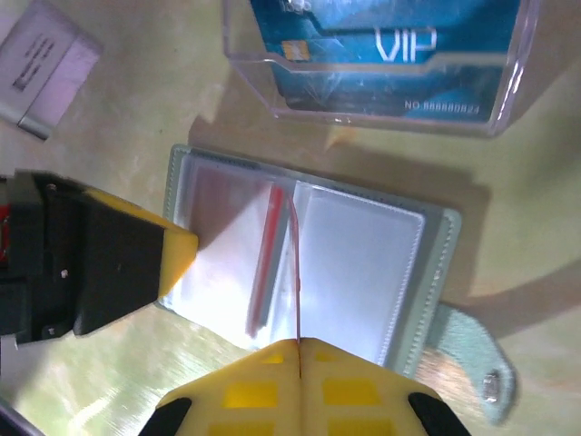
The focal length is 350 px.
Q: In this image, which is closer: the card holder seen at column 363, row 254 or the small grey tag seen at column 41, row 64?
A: the small grey tag
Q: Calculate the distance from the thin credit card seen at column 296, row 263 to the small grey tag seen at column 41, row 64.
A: 12.9cm
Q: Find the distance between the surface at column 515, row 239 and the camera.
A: 14.1cm
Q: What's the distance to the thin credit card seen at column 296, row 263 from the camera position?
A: 17.7cm
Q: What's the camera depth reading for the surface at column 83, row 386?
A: 28.6cm
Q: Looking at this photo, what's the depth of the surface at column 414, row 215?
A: 15.0cm
